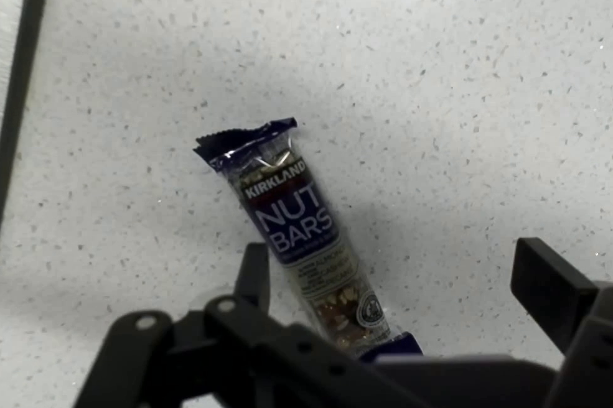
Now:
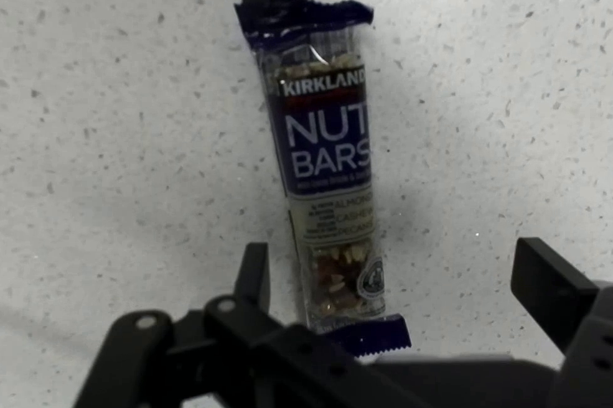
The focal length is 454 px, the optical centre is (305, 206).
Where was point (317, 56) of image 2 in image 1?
[264, 162]
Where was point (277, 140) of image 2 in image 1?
[258, 228]
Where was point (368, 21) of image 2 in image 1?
[294, 125]
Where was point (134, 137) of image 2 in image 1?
[156, 255]
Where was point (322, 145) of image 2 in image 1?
[290, 224]
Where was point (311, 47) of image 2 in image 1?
[258, 157]
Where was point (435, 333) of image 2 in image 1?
[450, 338]
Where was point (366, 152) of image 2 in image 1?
[326, 217]
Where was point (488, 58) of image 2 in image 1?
[402, 114]
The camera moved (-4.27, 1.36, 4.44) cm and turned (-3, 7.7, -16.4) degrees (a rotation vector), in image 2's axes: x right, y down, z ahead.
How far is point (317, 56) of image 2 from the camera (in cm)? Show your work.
In image 1: (264, 162)
Lens distortion: small
With the camera's turn undone = (264, 162) rotated by (3, -7.7, 16.4) degrees = (220, 118)
Shift in x = 220 − 317 = -97 px
Pixels from centre = 220 − 305 = -85 px
Depth = (focal length × move right − pixels from centre × move ahead) / shift = (454 × (-4.27) − (-85) × 4.44) / (-97) = (-1938.58 − (-377.4)) / (-97) = -1561.18 / (-97) = 16.1 cm
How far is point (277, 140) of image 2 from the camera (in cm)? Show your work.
In image 1: (258, 228)
Lens distortion: small
With the camera's turn undone = (258, 228) rotated by (3, -7.7, 16.4) degrees = (195, 181)
Shift in x = 195 − 277 = -82 px
Pixels from centre = 195 − 305 = -110 px
Depth = (focal length × move right − pixels from centre × move ahead) / shift = (454 × (-4.27) − (-110) × 4.44) / (-82) = (-1938.58 − (-488.4)) / (-82) = -1450.18 / (-82) = 17.7 cm
